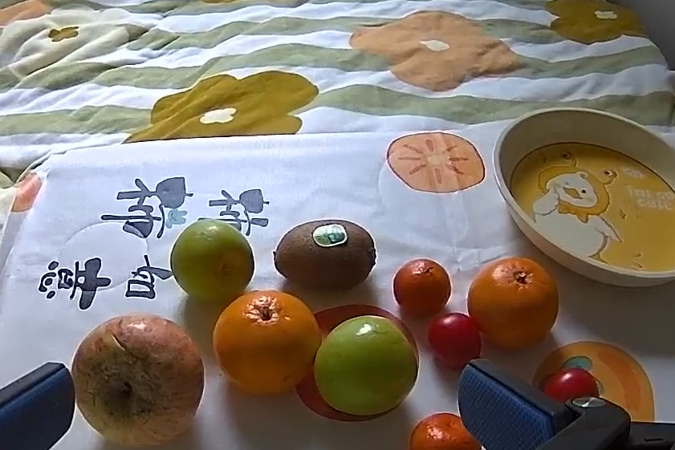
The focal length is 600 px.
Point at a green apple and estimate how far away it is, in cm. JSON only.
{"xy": [365, 366], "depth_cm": 30.5}
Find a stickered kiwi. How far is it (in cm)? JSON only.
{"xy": [325, 255], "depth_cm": 37.5}
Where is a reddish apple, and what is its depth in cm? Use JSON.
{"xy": [138, 379], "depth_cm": 28.7}
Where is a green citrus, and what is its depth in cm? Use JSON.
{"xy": [213, 259], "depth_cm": 37.0}
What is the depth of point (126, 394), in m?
0.290
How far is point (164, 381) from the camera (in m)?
0.288
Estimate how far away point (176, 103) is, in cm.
92.9
